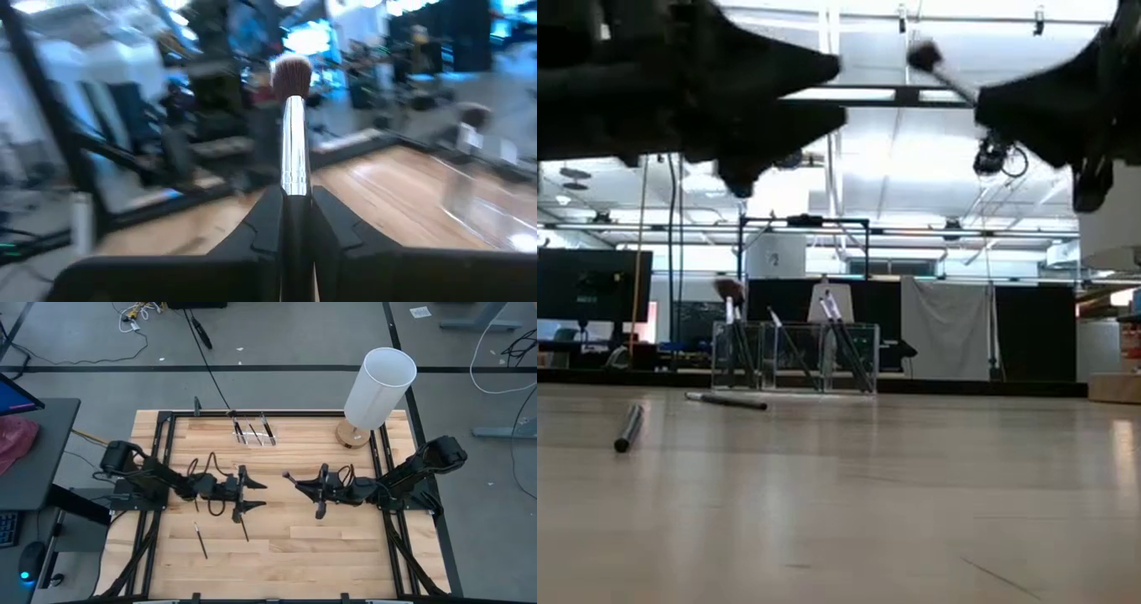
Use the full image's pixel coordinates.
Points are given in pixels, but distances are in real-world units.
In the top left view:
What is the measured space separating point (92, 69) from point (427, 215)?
5176 millimetres

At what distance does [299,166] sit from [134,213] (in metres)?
0.63

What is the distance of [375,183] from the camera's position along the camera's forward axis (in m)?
0.53

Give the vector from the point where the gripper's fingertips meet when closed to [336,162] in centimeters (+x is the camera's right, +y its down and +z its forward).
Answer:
(16.0, 0.7, 55.6)

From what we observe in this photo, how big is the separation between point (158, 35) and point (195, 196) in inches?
191.02

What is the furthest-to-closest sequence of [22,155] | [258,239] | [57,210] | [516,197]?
[22,155], [57,210], [516,197], [258,239]

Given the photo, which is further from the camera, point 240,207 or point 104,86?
point 104,86

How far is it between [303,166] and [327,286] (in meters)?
0.04

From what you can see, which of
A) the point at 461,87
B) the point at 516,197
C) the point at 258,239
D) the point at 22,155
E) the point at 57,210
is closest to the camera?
the point at 258,239

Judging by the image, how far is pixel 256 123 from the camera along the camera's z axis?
0.829 feet

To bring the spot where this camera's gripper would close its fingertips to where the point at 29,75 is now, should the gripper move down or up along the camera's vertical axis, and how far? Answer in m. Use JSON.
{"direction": "up", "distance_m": 0.160}

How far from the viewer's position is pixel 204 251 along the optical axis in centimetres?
44.9

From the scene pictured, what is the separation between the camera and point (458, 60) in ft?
13.74

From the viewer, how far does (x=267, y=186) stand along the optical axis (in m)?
0.64

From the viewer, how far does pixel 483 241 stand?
12.79 inches

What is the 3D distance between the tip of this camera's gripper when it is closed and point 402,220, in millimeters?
360

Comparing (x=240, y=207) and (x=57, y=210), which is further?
(x=57, y=210)

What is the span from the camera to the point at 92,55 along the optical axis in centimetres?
432.2

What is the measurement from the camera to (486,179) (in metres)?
0.45

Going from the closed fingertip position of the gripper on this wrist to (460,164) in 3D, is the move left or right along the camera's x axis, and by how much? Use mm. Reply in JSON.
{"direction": "right", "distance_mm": 253}

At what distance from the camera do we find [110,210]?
608 millimetres

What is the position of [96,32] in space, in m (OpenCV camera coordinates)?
(-2.694, -1.896, 4.303)

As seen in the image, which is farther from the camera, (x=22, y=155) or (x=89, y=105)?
(x=89, y=105)

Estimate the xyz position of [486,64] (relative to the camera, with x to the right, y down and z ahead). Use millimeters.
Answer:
(3310, -1302, 4034)

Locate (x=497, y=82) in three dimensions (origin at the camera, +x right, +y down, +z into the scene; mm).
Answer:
(3496, -1049, 4076)

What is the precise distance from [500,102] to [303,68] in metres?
4.29

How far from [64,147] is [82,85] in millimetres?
4657
